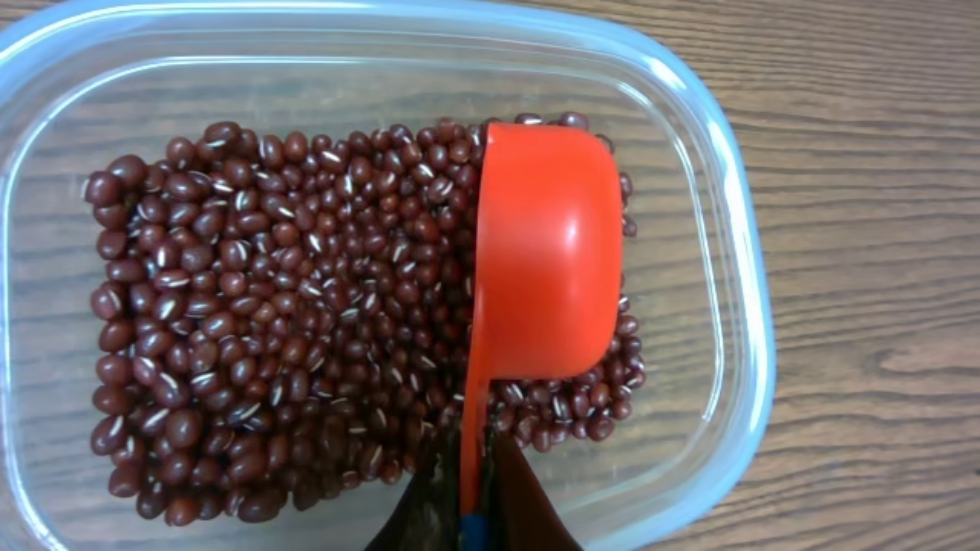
Q: what move, relative to the hand itself, reaches the bowl at 124,71
(in centimetres) Leave out the unit. Count right and up and forward as positive.
A: [-11.2, +6.5, +9.1]
